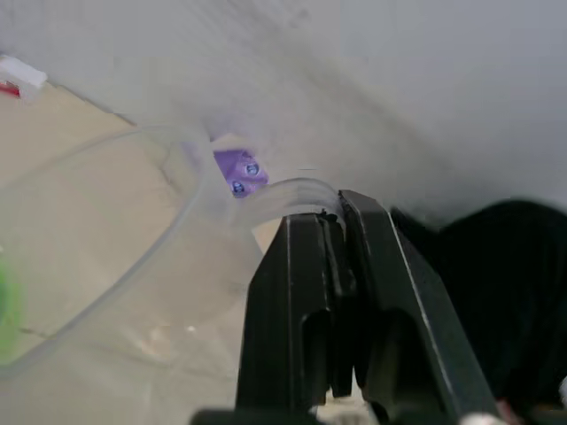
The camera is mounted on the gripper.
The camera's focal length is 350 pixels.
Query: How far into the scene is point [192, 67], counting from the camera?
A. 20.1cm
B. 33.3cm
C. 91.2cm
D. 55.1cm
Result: D
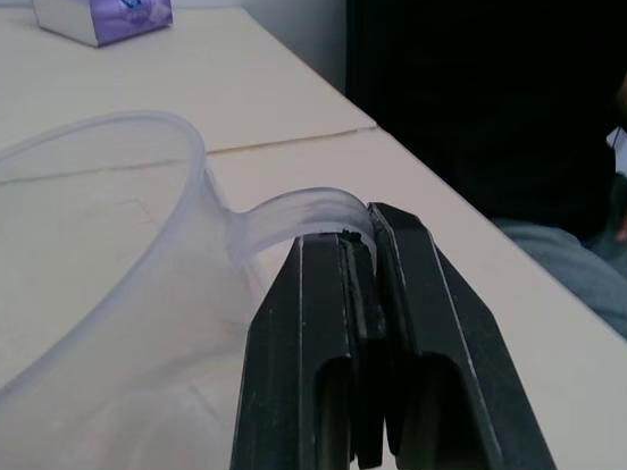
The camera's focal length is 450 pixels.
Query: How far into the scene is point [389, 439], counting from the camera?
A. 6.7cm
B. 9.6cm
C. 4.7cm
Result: A
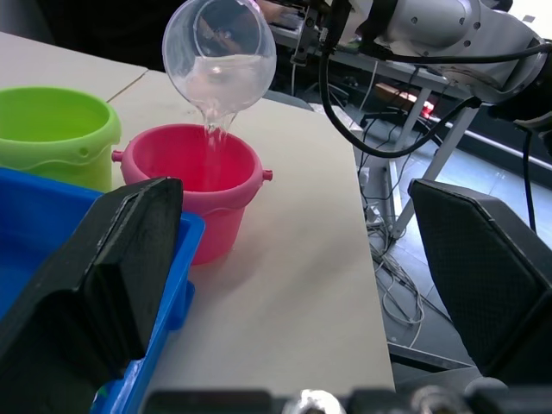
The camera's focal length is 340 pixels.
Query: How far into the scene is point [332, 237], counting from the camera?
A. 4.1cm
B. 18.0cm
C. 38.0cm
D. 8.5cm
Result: C
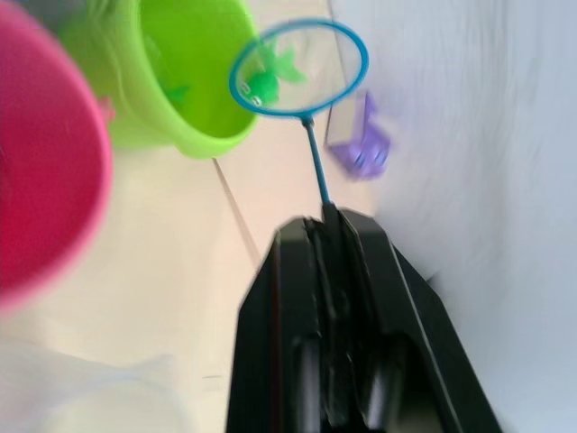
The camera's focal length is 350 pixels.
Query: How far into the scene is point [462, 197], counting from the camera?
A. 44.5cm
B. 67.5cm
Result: B
